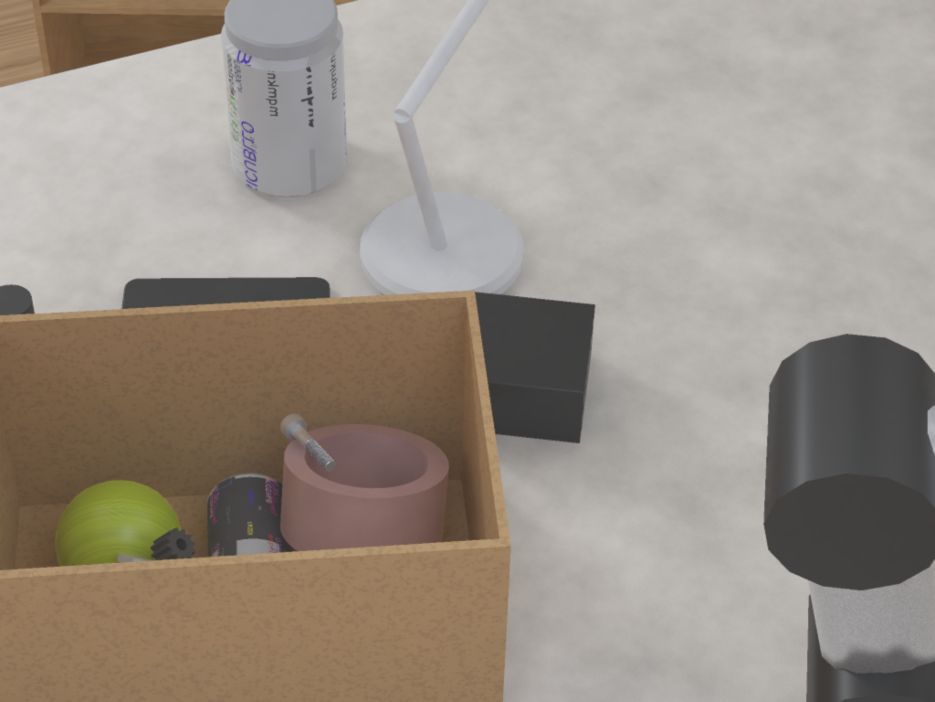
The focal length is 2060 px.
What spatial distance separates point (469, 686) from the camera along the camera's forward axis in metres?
1.197

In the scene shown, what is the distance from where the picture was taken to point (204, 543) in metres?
1.320

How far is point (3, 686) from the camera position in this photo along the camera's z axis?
1153 mm

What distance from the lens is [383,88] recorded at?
165.8 centimetres

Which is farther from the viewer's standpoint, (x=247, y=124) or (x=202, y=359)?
(x=247, y=124)

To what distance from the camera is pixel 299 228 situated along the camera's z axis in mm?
1539

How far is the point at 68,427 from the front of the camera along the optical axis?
129.1cm

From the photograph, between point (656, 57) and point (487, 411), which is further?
point (656, 57)

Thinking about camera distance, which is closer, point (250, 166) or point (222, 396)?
point (222, 396)

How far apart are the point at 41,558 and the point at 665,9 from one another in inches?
29.32

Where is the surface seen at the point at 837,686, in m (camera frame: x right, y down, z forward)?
(0.190, 0.172, 1.055)

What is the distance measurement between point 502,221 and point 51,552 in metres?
0.422

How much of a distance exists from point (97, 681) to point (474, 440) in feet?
0.865

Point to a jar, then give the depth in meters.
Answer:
(285,94), 1.487 meters

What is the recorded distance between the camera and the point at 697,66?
5.533 ft

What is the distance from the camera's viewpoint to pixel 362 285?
4.908ft

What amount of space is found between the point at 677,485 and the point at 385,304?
0.835ft

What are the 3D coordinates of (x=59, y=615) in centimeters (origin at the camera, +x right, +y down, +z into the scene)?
(-22.0, 14.3, 111.3)

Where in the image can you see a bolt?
(299, 432)
